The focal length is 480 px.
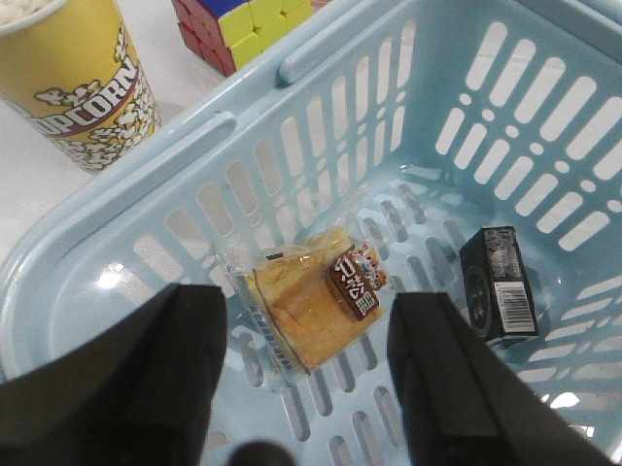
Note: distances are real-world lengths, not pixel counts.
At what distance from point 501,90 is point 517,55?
0.096 feet

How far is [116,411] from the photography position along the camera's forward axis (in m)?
0.075

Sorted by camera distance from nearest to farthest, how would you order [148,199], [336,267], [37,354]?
1. [37,354]
2. [148,199]
3. [336,267]

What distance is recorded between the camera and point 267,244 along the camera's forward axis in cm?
32.9

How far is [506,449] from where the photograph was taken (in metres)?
0.068

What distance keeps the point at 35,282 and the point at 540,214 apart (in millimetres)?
313

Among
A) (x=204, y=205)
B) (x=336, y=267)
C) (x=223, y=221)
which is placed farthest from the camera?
(x=336, y=267)

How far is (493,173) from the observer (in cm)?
35.3

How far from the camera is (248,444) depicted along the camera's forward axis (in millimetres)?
320

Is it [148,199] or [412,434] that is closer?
[412,434]

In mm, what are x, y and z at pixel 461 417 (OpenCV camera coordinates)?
(23, 32, 74)

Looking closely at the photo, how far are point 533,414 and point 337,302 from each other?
0.232 meters

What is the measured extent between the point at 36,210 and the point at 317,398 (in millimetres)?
282

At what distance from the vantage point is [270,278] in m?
0.281

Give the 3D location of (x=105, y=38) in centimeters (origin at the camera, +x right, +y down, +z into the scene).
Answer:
(-13.2, -11.1, 30.8)

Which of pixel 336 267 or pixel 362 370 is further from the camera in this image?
pixel 362 370

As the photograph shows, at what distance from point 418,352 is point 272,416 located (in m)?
0.267

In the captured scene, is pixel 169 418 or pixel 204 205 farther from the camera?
pixel 204 205

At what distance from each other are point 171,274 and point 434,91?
0.213 meters

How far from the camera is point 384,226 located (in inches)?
15.12

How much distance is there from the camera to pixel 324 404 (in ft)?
1.081

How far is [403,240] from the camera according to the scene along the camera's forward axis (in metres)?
0.378

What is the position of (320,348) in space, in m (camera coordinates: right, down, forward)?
(0.005, 0.089, 0.310)
